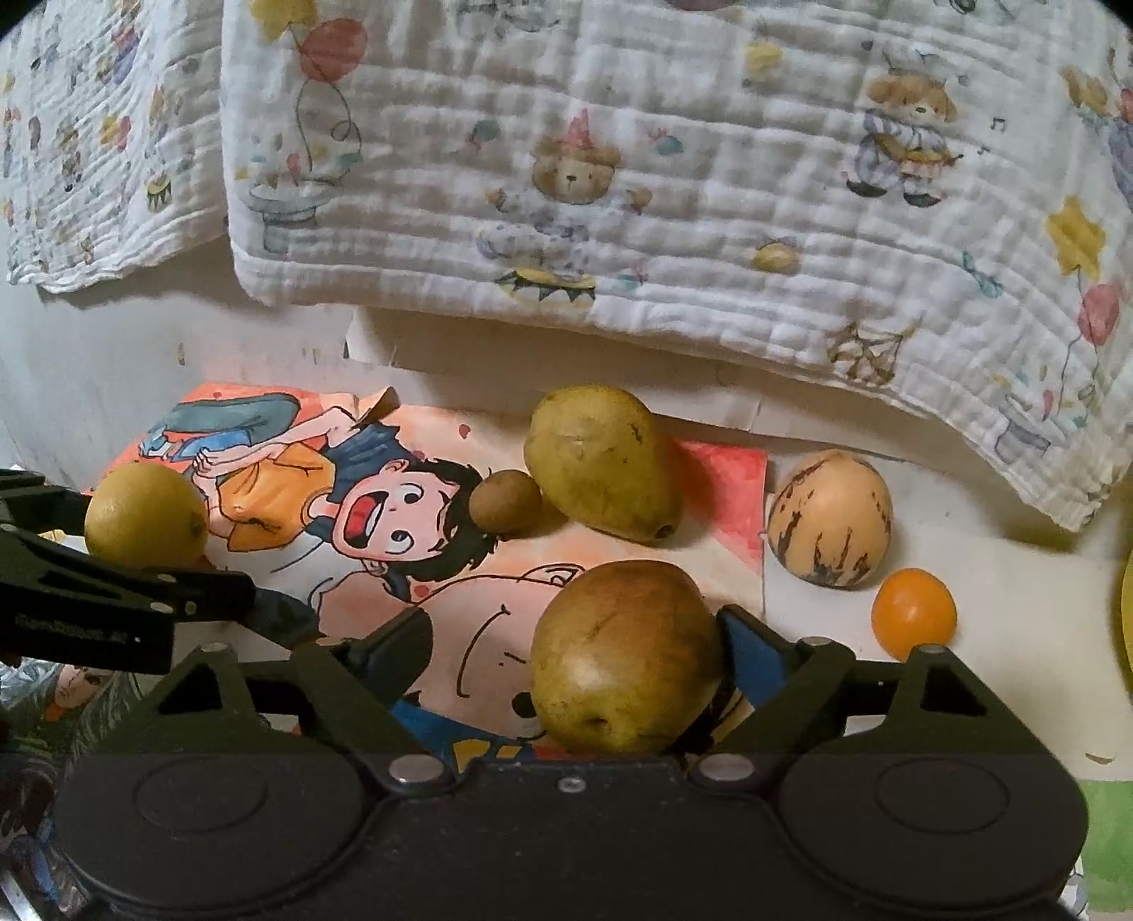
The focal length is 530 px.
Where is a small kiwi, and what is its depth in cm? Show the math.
Pixel: (505, 503)
Edges: (469, 502), (541, 502)
Size in the image = 541 - 469 = 72 px
Actual size ≈ 3.0 cm
Depth = focal length · actual size / size in the image = 530 · 3.0 / 72 = 22.1 cm
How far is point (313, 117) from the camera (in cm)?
13.5
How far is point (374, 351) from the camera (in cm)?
23.6
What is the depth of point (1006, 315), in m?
0.139
